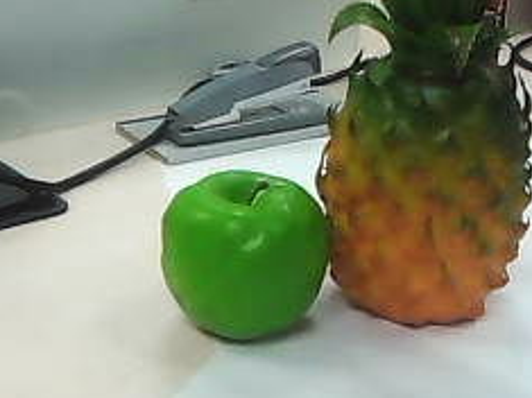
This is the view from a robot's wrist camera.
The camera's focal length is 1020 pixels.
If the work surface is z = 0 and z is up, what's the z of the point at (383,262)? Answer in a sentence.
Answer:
Its height is 3.7cm.
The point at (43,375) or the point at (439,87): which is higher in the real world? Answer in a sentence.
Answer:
It's the point at (439,87).
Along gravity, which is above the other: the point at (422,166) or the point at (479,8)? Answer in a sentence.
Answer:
The point at (479,8) is higher.
